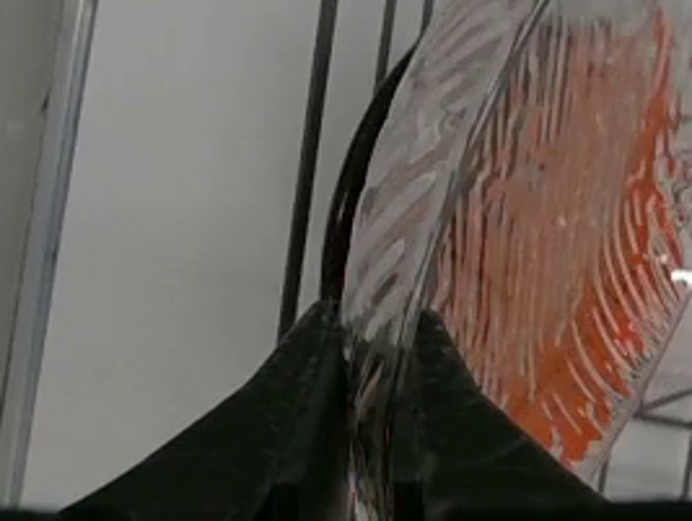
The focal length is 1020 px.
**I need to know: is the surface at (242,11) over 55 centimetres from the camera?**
no

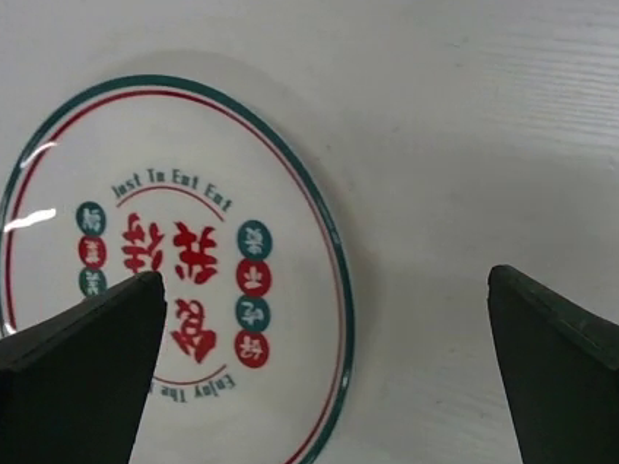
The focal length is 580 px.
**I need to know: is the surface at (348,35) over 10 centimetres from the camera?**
yes

